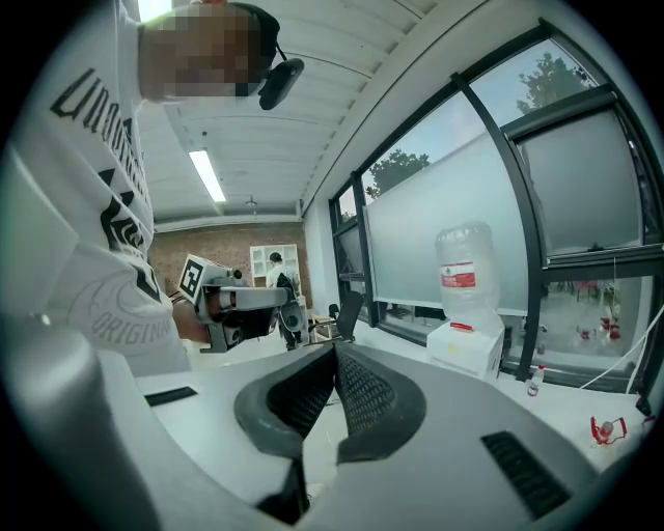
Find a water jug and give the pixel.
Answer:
[463, 275]

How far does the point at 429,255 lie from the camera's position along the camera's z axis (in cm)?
127.1

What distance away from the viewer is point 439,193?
3.520 ft

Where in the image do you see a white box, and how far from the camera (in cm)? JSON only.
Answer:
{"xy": [468, 348], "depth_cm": 45.4}

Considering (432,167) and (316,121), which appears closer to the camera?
(432,167)

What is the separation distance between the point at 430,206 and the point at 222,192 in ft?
8.635

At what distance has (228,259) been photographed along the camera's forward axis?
3.050 meters

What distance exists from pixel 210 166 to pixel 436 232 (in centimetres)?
243.2

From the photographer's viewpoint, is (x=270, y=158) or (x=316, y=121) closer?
(x=316, y=121)

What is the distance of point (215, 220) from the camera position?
2.807m

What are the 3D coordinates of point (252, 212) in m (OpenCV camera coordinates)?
(-1.851, -1.246, 3.242)

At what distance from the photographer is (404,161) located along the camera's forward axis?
1.358 meters

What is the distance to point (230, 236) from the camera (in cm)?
309.8

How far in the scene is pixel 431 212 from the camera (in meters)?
1.185

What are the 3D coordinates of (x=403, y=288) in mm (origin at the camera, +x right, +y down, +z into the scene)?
(751, 242, 1600)

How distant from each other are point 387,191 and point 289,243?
2.543 m

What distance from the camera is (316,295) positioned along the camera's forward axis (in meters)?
3.291

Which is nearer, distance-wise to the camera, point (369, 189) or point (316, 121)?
point (316, 121)

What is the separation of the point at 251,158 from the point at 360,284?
2460 mm
